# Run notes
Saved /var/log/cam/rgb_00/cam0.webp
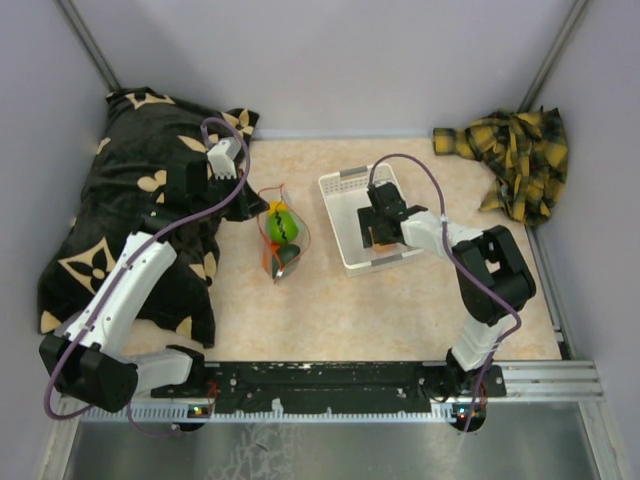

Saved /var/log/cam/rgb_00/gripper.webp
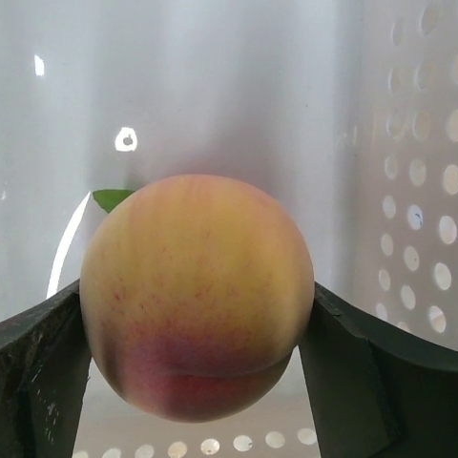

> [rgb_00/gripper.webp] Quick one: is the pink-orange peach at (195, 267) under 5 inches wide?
yes
